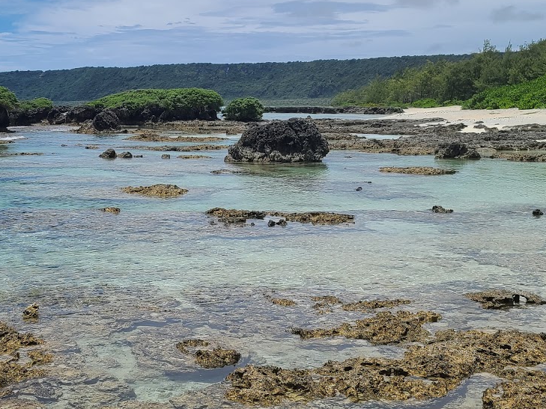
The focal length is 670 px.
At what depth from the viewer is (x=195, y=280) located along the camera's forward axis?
979cm

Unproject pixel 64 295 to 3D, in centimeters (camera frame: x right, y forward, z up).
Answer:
(-281, 886, -123)

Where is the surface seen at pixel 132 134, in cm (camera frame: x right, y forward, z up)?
(-1176, 5475, 579)

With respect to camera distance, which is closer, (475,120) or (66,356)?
(66,356)

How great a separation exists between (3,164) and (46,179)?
22.4 feet

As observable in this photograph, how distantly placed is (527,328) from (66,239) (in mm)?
8140

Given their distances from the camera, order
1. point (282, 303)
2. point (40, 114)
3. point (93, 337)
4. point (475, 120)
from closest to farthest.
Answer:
1. point (93, 337)
2. point (282, 303)
3. point (475, 120)
4. point (40, 114)

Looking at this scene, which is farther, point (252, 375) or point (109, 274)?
point (109, 274)

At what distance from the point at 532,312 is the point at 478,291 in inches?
39.0

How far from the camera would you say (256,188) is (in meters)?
20.8

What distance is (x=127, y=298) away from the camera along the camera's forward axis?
8763 millimetres

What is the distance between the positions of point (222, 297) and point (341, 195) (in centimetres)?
1061

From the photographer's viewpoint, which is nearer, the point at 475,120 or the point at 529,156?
the point at 529,156

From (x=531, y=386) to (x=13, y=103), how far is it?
6769 cm

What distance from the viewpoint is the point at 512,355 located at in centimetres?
706

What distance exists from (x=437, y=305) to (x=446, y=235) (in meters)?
4.84

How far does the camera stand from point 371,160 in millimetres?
30454

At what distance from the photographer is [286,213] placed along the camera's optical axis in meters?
15.8

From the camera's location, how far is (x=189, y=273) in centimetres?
1022

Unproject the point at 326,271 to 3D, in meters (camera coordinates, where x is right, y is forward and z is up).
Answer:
(0.77, 10.53, -1.01)

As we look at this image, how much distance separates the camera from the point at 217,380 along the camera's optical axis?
248 inches

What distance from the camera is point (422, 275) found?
10449 millimetres

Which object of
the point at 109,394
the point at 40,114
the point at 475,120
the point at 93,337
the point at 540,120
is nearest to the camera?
the point at 109,394
